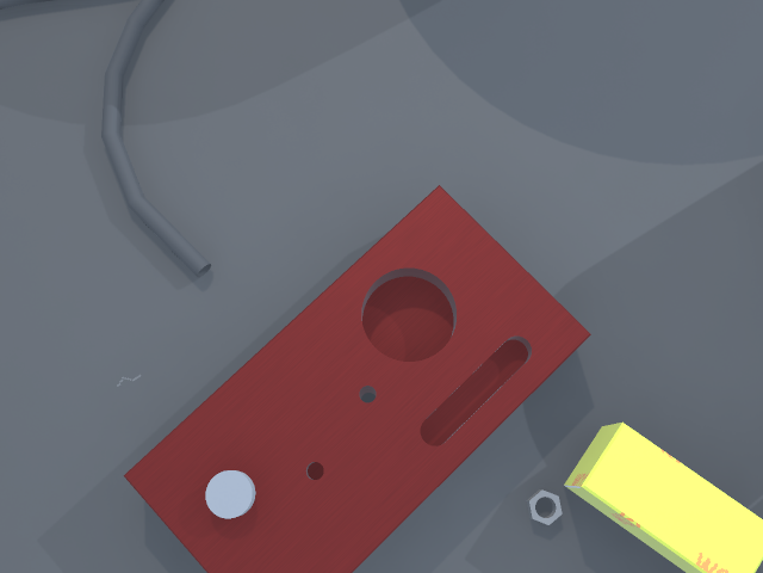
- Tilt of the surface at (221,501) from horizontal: 0 degrees
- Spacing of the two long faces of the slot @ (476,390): 0.9 cm
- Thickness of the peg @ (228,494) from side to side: 1.4 cm
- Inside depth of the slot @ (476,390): 0.7 cm
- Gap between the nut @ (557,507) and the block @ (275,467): 2.4 cm
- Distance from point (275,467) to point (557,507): 9.0 cm
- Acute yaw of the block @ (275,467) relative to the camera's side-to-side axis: 44 degrees
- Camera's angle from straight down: 12 degrees
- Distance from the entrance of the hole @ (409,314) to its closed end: 1.2 cm
